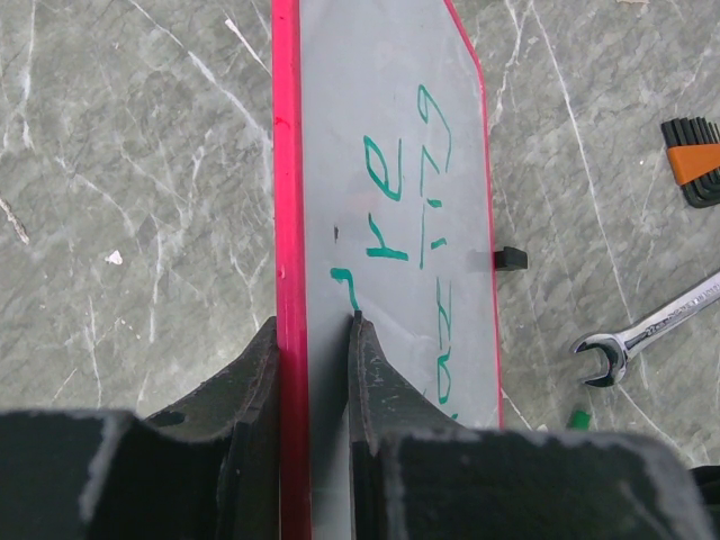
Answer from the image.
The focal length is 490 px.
depth to the spanner @ [686, 305] (centimeters): 40.0
the surface at [405, 73] distance from lens (centimeters): 20.9
range the spanner @ [686, 305] to the surface at [405, 73] (centimeters): 33.1
range to the surface at [374, 215] (centimeters): 16.4
